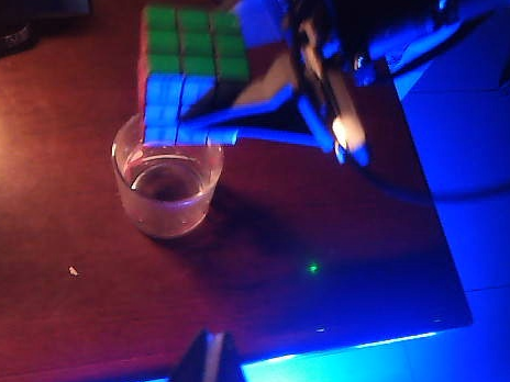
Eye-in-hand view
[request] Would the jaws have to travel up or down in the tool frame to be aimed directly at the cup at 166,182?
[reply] You'd move down.
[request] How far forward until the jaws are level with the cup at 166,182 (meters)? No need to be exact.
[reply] That'd be 0.30 meters.
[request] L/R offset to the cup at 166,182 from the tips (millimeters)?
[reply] From here, 78 millimeters left.
